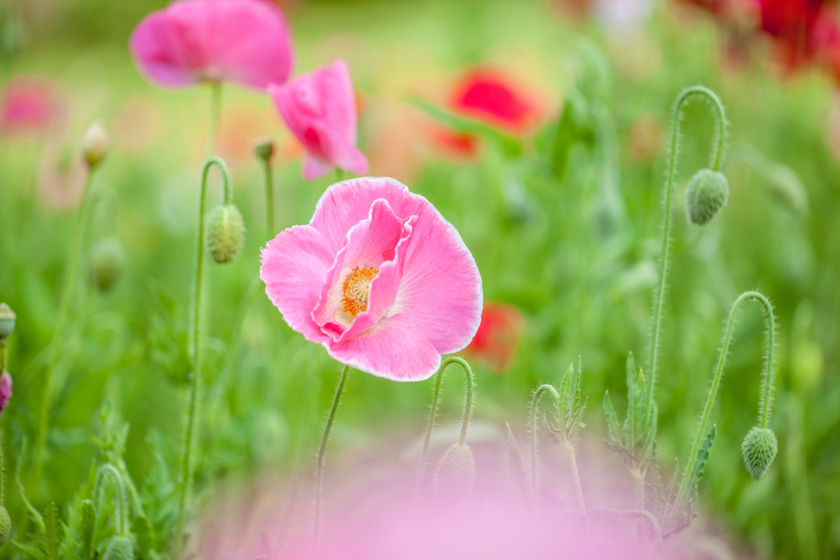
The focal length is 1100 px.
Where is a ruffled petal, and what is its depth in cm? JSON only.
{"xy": [389, 351], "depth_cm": 33.8}
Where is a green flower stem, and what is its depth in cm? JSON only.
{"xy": [195, 346], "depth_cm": 39.3}
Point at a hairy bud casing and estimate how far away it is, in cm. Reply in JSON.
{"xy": [455, 475], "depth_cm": 35.2}
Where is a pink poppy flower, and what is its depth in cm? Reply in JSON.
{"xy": [376, 280], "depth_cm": 33.3}
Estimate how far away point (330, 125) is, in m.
0.396
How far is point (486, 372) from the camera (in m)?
0.637
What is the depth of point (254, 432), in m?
0.500
